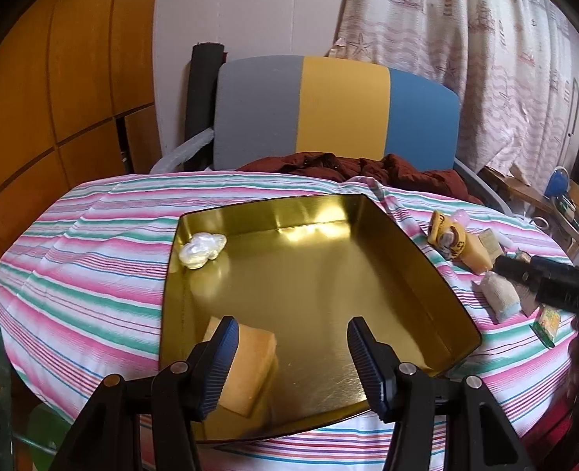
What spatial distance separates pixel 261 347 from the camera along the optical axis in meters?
0.17

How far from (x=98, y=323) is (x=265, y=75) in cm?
103.5

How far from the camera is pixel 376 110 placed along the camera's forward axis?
0.86 meters

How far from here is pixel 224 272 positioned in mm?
287

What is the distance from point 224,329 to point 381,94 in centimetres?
106.1

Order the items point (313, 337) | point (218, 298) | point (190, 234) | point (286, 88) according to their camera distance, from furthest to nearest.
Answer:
1. point (286, 88)
2. point (190, 234)
3. point (218, 298)
4. point (313, 337)

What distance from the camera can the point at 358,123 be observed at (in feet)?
2.94

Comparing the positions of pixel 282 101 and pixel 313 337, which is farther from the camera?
pixel 282 101

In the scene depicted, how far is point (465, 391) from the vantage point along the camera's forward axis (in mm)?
52

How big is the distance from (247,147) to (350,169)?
45.2cm

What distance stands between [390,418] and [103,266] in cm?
39.2

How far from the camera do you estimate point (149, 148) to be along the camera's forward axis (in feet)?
3.86

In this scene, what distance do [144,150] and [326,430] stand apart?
1.45 metres

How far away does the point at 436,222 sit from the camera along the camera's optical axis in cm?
32.3

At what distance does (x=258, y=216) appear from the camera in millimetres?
339

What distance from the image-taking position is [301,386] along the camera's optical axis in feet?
0.59

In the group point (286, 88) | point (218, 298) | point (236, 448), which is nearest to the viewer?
point (236, 448)

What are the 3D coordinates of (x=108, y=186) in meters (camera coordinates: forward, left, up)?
(0.516, 0.495, 0.146)

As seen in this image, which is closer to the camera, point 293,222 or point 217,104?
point 293,222

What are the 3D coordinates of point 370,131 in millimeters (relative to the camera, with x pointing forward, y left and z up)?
(902, -333, 442)

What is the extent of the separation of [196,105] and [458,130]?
4.207ft

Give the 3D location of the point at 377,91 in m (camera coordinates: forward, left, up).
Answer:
(0.834, -0.365, 0.614)

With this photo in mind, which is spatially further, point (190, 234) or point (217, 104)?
point (217, 104)
